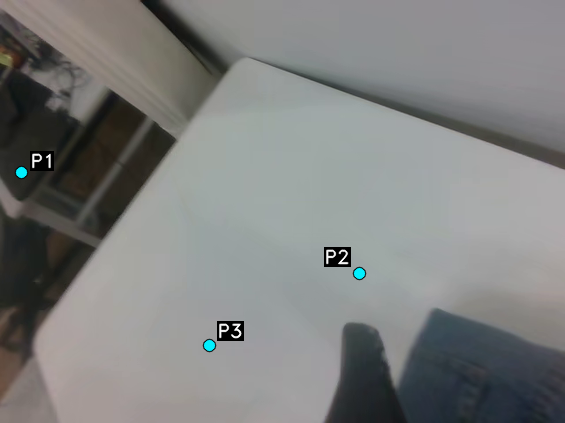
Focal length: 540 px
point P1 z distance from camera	160.7 cm
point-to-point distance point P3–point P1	120.1 cm
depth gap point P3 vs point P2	8.9 cm
